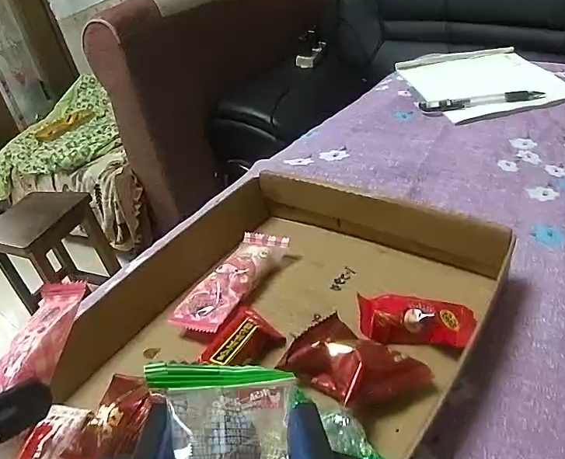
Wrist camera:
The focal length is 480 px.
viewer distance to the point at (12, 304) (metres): 1.80
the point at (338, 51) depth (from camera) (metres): 1.57
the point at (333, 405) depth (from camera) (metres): 0.23
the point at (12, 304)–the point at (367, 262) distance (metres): 1.94
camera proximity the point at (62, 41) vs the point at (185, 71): point at (185, 71)
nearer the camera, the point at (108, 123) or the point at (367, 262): point at (367, 262)
